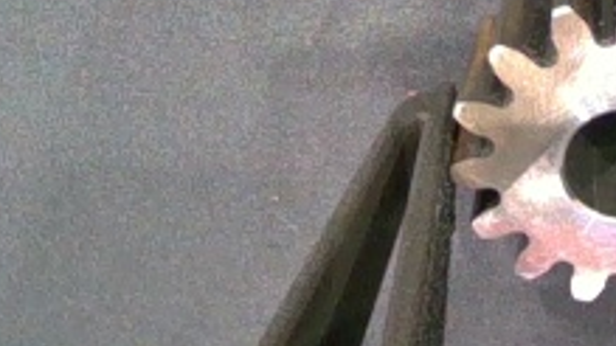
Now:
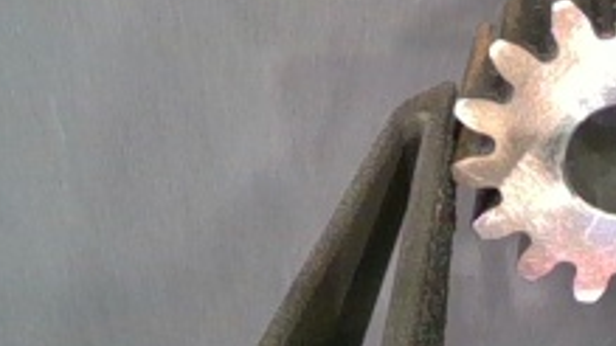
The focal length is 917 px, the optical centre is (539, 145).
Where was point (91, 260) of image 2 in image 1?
[56, 153]
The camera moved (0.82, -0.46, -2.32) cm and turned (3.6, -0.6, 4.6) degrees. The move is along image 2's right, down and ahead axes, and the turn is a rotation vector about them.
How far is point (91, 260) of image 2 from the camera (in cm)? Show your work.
Match in image 1: (56, 153)
Lens distortion: small
With the camera's turn undone = (56, 153) rotated by (-3.6, 0.6, -4.6) degrees = (71, 249)
Shift in x = 71 - 91 = -20 px
Pixels from centre = 71 - 539 = -468 px
Depth = (focal length * move right - pixels from centre * move ahead) / shift = (917 * 0.82 - (-468) * (-2.32)) / (-20) = (751.94 - 1085.76) / (-20) = -333.82 / (-20) = 16.7 cm
